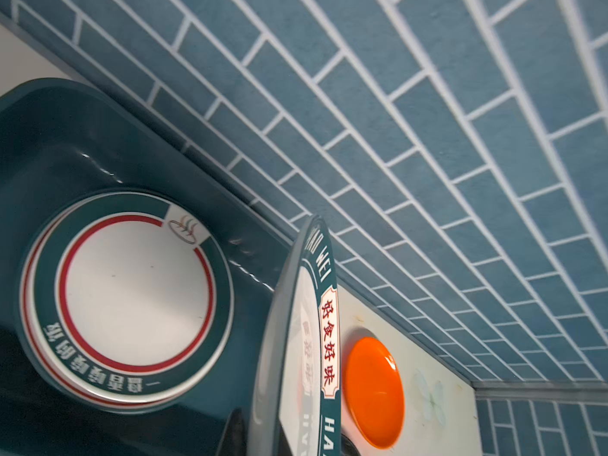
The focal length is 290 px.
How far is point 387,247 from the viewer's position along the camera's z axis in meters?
0.481

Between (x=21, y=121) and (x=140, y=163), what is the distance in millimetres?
96

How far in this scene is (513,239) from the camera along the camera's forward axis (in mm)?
429

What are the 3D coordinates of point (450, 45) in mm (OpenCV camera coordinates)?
(114, -137, 275)

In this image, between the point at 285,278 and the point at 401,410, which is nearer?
the point at 285,278

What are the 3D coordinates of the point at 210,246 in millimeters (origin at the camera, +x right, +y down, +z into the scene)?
(-106, 20, 307)

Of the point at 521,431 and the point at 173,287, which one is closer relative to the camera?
the point at 173,287

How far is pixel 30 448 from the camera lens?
0.139 metres

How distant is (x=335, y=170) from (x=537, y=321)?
452 mm

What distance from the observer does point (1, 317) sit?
0.181 metres

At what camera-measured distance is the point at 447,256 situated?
0.473 metres

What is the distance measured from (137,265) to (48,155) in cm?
12.8

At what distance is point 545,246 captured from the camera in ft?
1.415

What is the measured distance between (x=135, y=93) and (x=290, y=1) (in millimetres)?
208

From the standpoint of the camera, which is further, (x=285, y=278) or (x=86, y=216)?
(x=86, y=216)

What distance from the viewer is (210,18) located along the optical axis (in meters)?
0.271

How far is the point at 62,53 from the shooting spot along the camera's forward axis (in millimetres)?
308

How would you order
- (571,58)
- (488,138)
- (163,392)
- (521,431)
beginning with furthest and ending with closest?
(521,431) > (488,138) > (571,58) > (163,392)

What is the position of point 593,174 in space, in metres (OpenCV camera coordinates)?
(0.277, -0.046, 0.350)

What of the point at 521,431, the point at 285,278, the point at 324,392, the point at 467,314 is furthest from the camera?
the point at 521,431

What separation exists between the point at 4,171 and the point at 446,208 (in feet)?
1.537

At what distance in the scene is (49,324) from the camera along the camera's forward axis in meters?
0.182

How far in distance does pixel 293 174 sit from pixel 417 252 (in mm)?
224
